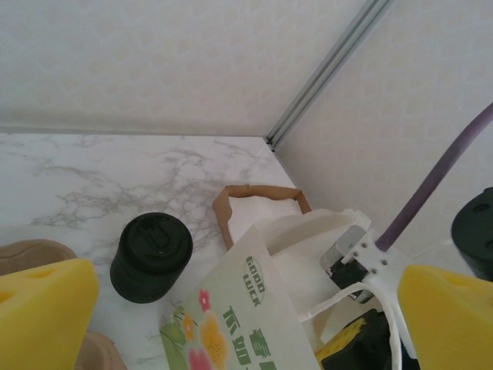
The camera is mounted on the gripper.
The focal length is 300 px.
From the fingertips, the distance to the brown pulp cup carrier seen at x=98, y=354 comes to 11.1in.
